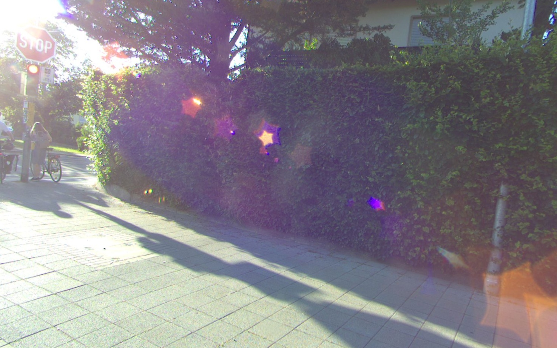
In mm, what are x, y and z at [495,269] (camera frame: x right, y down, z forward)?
(2756, 1173, 4544)

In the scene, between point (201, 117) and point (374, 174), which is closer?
point (374, 174)

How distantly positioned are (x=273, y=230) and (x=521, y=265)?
3.85m

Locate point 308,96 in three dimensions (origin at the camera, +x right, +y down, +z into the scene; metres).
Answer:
(0.49, -1.21, 6.02)

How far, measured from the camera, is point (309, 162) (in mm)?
6040

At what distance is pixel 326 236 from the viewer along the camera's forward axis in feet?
19.9

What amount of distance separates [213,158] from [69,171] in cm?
1237

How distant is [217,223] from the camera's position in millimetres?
7104

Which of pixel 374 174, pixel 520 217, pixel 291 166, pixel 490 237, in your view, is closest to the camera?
pixel 520 217

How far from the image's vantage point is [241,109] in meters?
6.67

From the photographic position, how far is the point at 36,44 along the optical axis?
1042 cm

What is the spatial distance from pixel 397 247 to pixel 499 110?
2236mm

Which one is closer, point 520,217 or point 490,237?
point 520,217

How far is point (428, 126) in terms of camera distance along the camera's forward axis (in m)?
4.90

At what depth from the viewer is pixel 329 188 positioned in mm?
5959

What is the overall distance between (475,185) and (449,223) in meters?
0.61

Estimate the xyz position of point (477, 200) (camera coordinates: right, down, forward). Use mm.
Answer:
(2604, 339, 4708)

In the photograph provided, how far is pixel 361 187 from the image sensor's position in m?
5.61

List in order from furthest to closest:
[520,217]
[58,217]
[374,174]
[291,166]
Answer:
[58,217]
[291,166]
[374,174]
[520,217]

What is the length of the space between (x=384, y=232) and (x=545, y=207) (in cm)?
207

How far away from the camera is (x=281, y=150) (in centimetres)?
626

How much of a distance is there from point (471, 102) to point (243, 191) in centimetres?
398

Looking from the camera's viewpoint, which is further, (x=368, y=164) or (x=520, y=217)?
(x=368, y=164)
